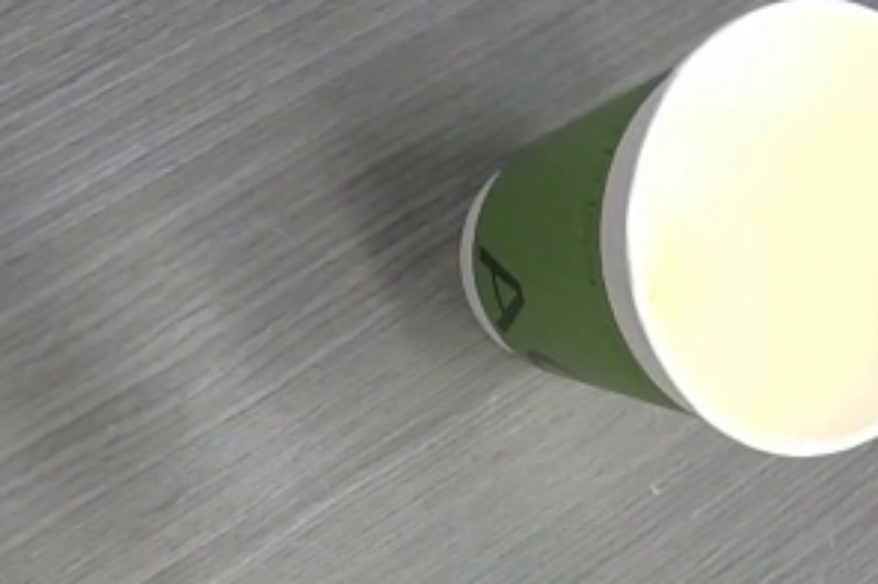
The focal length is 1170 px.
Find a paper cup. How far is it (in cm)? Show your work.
Location: (746, 247)
Opposite edges: (649, 88), (864, 439)
Size in pixels = √((864 - 649)² + (439 - 88)²) = 412 px
Real size ≈ 8.4 cm
Depth = focal length · real size / size in pixels = 1170 · 8.4 / 412 = 23.9 cm
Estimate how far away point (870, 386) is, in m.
0.245
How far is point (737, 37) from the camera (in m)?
0.220
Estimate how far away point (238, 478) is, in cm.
31.0
